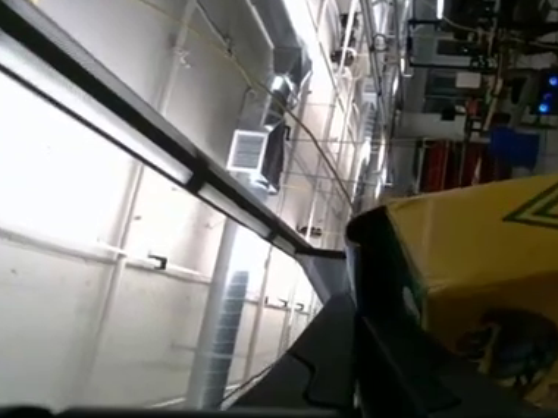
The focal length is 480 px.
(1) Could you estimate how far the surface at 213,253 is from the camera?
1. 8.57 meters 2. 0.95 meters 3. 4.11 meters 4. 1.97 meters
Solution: 3
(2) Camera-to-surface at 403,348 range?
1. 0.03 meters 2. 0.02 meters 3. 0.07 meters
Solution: 3
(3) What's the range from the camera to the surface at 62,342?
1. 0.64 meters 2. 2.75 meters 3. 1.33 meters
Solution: 2
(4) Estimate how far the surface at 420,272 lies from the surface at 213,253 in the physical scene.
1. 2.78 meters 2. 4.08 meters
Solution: 2
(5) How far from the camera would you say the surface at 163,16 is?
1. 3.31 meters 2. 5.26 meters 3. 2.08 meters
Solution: 1
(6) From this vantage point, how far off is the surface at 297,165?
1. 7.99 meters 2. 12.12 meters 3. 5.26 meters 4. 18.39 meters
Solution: 3
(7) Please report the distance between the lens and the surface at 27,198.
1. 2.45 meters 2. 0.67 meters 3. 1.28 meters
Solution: 1
